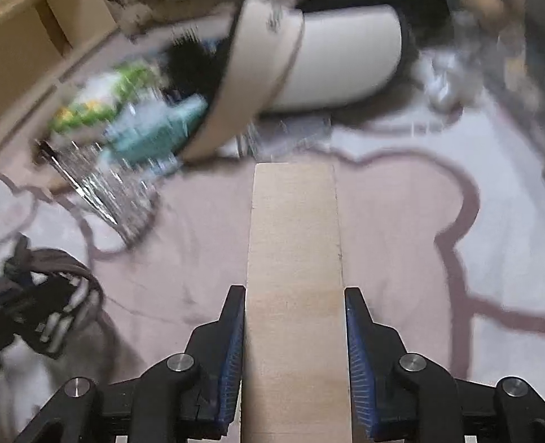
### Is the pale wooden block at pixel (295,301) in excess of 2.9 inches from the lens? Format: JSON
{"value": true}

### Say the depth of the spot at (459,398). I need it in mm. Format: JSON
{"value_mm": 61}

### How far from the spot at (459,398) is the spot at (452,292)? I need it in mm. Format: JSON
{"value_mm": 121}

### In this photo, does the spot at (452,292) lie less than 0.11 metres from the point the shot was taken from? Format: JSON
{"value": false}

